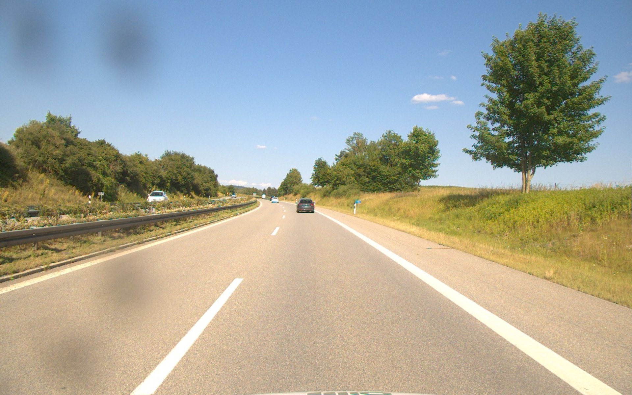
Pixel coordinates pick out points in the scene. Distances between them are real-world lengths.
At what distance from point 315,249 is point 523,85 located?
19.0 m

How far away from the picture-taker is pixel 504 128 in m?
29.6

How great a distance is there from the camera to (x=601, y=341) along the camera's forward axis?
5835 mm

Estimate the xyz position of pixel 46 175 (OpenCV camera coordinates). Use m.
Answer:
(-27.55, -1.77, 53.24)

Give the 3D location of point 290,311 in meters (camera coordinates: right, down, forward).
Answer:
(-0.43, 1.55, 7.35)

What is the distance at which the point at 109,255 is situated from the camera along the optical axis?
14169 millimetres

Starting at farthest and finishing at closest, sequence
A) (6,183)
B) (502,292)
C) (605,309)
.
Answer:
1. (6,183)
2. (502,292)
3. (605,309)

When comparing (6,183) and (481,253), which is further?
(6,183)

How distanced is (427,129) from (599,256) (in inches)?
1789

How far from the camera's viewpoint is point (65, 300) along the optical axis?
317 inches

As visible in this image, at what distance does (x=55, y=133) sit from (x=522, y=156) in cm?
4618

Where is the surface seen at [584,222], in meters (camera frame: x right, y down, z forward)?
(9.52, 0.97, 19.18)

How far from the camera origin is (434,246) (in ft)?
58.1

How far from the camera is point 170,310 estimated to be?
7.35 metres

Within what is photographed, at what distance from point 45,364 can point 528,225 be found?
828 inches

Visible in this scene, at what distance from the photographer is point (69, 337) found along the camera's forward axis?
5.97m

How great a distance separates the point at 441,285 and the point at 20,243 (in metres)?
8.51

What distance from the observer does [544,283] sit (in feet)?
32.1

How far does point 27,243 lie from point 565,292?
1060 centimetres

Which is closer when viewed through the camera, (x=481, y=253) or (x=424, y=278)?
(x=424, y=278)

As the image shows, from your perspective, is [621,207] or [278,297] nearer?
[278,297]

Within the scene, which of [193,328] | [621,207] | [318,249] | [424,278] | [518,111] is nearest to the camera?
[193,328]

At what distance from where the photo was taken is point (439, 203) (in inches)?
1641
